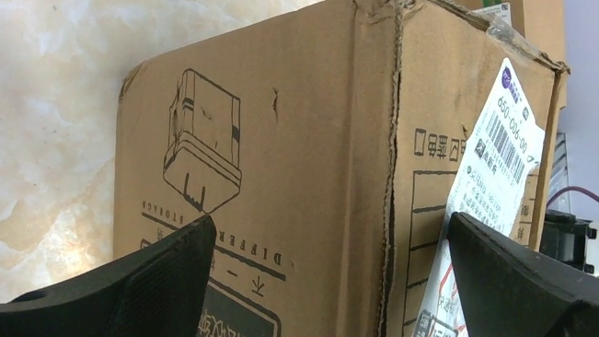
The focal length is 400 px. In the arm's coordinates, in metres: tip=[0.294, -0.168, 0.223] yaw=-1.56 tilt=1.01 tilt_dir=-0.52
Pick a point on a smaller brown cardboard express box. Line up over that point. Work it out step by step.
Smaller brown cardboard express box: at (295, 122)
Spot straight below the gripper: (333, 223)
Gap right in the image ~ -0.014 m
Gap up in the image ~ 0.036 m
Image right, in the arm's axes = (cos(yaw), sin(yaw)) = (cos(-1.56), sin(-1.56)) = (0.011, -1.000)
Image up, in the arm's axes = (-sin(yaw), cos(yaw)) = (1.000, 0.011)
Move = gap right * image right + gap up * image up = -0.014 * (0.011, -1.000) + 0.036 * (1.000, 0.011) = (0.036, 0.014) m
Target = tip + move = (0.294, -0.168) + (0.036, 0.014) = (0.330, -0.154) m
Distance to move = sqrt(0.036**2 + 0.014**2) = 0.039 m
Lined up before moving (within 0.02 m)? 0.039 >= 0.02, so no
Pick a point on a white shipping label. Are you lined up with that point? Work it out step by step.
White shipping label: at (503, 147)
Spot straight below the gripper: (333, 223)
Gap right in the image ~ 0.071 m
Gap up in the image ~ 0.028 m
Image right, in the arm's axes = (cos(yaw), sin(yaw)) = (cos(-1.56), sin(-1.56)) = (0.011, -1.000)
Image up, in the arm's axes = (-sin(yaw), cos(yaw)) = (1.000, 0.011)
Move = gap right * image right + gap up * image up = 0.071 * (0.011, -1.000) + 0.028 * (1.000, 0.011) = (0.029, -0.071) m
Target = tip + move = (0.294, -0.168) + (0.029, -0.071) = (0.323, -0.239) m
Distance to move = sqrt(0.029**2 + (-0.071)**2) = 0.077 m
Lined up (within 0.02 m)? 0.077 >= 0.02, so no
